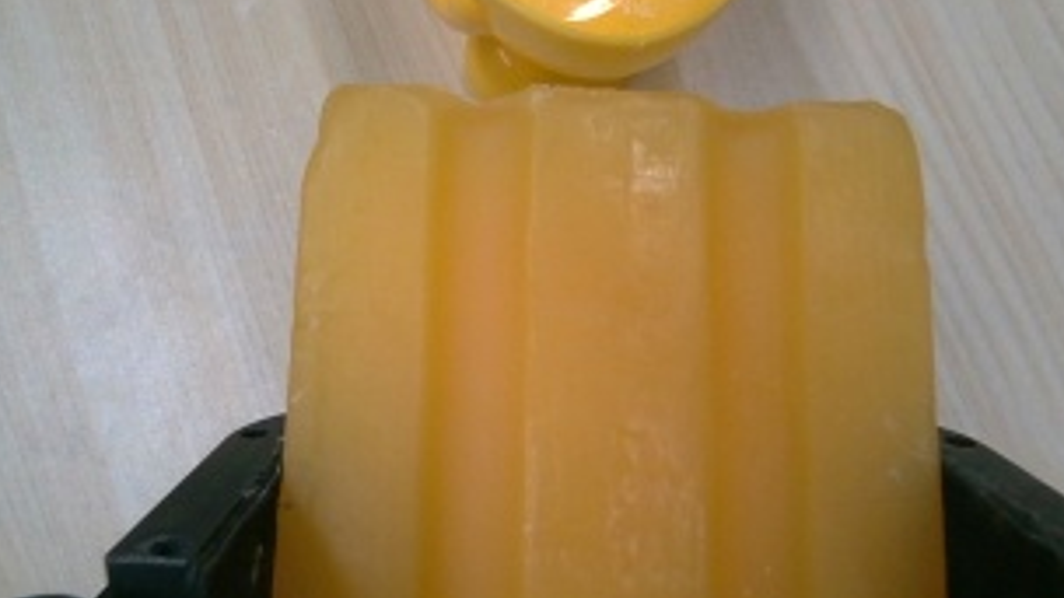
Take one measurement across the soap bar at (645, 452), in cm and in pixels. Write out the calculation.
Real size: about 6.5 cm
Endpoints: (288, 452), (936, 452)
Size in pixels = 936 - 288 = 648 px
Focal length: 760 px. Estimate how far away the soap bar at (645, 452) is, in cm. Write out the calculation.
Distance from the camera = focal length * real size / size in pixels = 760 * 6.5 / 648 = 7.6 cm
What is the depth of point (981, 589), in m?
0.07
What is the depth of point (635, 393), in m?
0.07
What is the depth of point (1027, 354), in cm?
17.4
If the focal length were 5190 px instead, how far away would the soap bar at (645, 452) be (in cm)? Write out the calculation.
Distance from the camera = focal length * real size / size in pixels = 5190 * 6.5 / 648 = 52.1 cm
